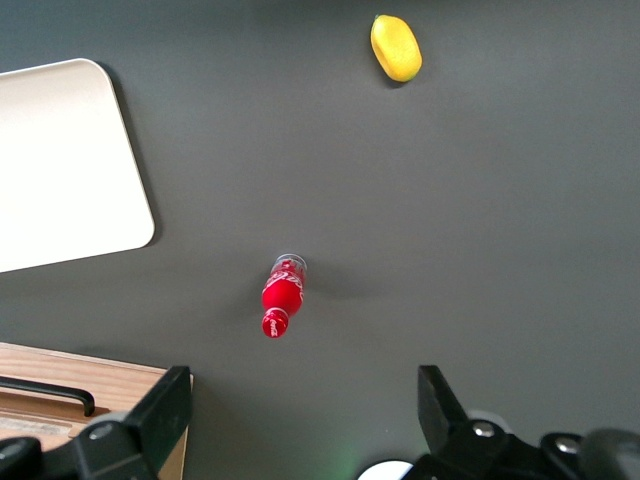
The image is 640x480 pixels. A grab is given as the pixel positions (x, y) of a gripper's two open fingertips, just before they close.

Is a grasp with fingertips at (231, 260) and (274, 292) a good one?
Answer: No

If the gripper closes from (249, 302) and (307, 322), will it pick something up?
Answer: Yes

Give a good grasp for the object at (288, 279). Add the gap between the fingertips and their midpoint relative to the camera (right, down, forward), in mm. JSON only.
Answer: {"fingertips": [[255, 295], [303, 326]], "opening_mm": 68, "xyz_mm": [-53, 84, 456]}

